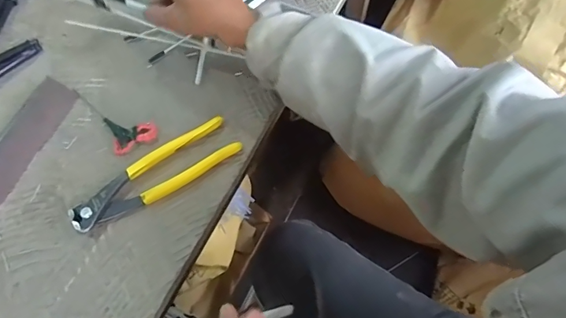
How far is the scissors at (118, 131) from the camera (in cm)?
43.6
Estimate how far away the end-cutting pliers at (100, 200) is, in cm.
39.3
